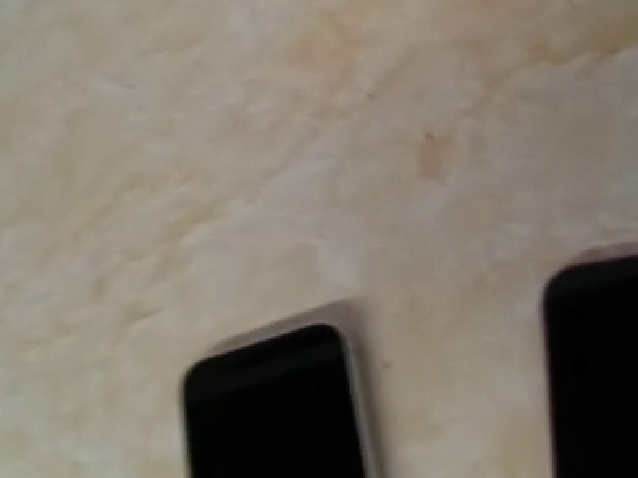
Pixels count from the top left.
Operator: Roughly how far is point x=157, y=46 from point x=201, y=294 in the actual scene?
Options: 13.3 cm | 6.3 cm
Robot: 13.3 cm
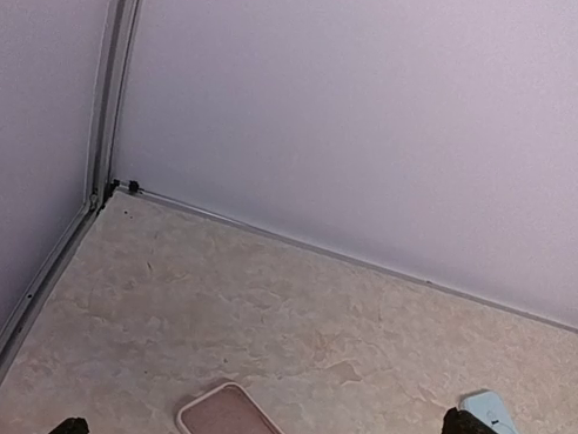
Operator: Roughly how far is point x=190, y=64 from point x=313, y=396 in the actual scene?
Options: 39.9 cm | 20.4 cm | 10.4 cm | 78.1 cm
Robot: 39.9 cm
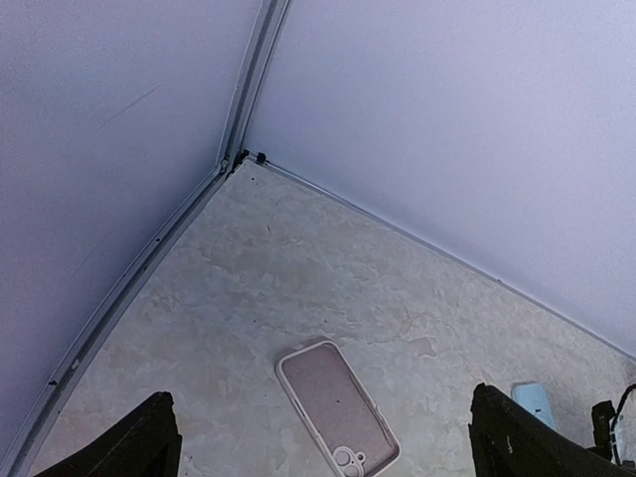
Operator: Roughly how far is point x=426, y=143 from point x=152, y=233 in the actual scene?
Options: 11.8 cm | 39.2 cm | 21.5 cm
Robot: 39.2 cm
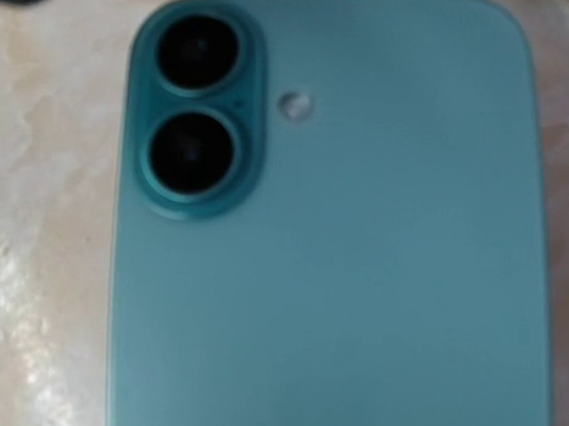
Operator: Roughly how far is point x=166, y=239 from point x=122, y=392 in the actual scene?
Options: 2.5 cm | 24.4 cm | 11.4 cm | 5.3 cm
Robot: 2.5 cm
